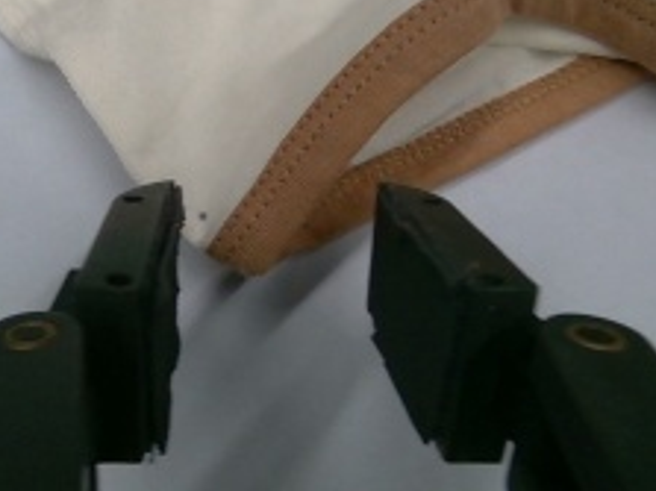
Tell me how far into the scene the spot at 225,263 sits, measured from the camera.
4.3 inches
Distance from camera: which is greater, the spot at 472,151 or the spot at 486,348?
the spot at 472,151
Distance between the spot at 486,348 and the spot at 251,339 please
1.9 inches
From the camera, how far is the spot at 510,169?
5.1 inches
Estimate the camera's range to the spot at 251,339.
4.4 inches
